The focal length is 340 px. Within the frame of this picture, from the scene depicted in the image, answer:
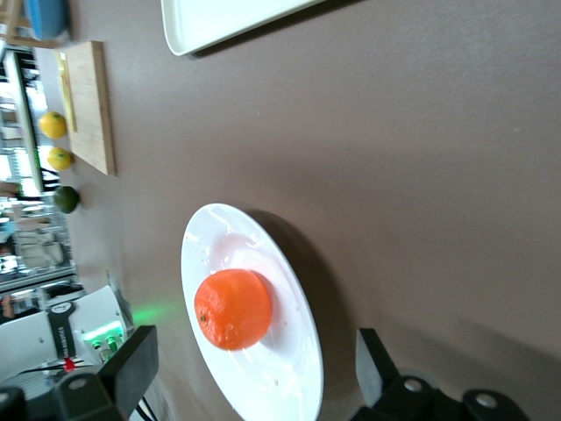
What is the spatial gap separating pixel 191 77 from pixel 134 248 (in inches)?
16.20

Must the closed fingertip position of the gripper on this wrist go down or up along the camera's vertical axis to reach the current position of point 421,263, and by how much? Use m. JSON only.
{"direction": "up", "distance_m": 0.029}

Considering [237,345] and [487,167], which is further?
[237,345]

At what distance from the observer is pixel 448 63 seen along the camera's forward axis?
6.74 inches

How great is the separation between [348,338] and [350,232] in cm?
8.5

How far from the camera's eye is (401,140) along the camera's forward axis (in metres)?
0.198

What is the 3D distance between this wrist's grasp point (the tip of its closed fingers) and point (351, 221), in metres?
0.108

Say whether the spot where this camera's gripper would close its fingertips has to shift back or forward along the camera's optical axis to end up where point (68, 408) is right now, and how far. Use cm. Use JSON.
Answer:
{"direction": "back", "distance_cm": 7.0}

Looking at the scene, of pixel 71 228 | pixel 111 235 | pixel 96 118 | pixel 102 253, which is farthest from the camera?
pixel 71 228

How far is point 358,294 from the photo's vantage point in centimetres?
24.4

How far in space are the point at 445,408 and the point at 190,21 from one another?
0.378m

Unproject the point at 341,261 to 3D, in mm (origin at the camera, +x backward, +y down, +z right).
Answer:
(-251, 37, 43)

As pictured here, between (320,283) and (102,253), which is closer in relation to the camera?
(320,283)

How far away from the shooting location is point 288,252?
0.297m

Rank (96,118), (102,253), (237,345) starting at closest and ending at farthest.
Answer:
(237,345) → (96,118) → (102,253)

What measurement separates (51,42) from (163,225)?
0.737 metres

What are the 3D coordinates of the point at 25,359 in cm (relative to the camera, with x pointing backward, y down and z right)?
(-70.5, 30.9, -53.8)

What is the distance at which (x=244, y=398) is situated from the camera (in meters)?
0.355

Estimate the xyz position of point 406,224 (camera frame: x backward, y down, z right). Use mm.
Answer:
(-205, 8, 75)

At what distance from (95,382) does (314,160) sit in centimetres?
19.3

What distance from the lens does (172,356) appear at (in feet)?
1.978

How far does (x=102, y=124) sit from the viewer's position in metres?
0.622

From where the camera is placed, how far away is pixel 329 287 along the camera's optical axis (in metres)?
0.266

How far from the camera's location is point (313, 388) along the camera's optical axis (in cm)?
25.7

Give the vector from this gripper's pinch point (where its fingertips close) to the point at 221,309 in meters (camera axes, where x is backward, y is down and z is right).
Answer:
(-0.124, 0.023, -0.041)

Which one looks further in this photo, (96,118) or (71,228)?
(71,228)

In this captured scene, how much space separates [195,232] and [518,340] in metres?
0.284
